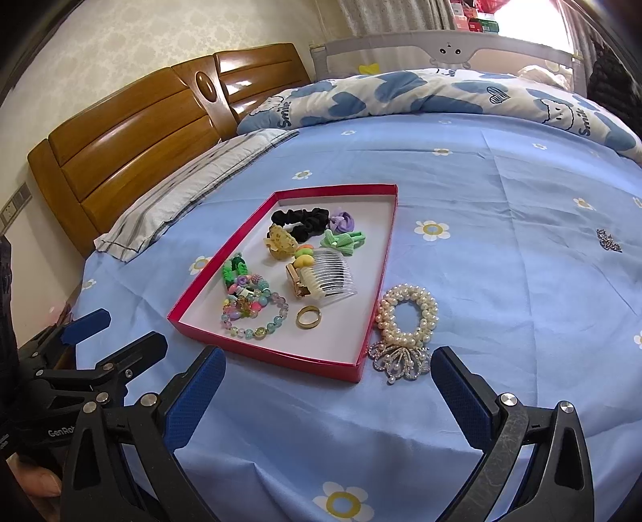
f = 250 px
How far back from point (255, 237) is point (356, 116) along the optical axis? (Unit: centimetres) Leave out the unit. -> 45.6
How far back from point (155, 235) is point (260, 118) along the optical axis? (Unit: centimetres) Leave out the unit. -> 41.0
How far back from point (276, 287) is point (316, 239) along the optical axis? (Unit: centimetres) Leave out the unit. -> 5.3
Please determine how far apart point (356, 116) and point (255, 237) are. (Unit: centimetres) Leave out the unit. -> 75.9
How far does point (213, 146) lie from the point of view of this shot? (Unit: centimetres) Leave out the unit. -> 95.1
